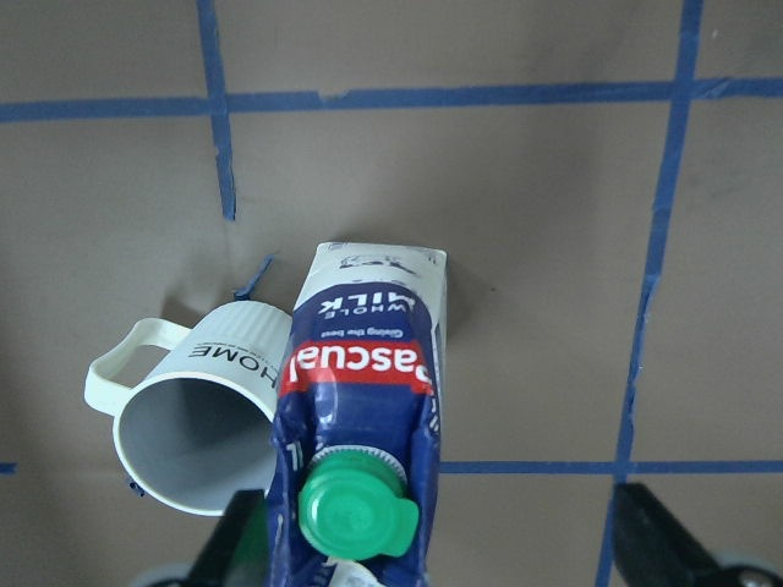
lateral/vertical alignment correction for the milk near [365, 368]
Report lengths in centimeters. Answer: 2.1 centimetres to the left and 3.5 centimetres up.
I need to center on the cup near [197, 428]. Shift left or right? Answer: Hmm, left.
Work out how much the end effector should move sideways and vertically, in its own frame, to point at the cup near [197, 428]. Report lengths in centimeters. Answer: The gripper should go 12.7 centimetres to the left and 3.5 centimetres down.
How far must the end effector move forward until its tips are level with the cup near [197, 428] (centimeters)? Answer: Estimated 16.6 centimetres.
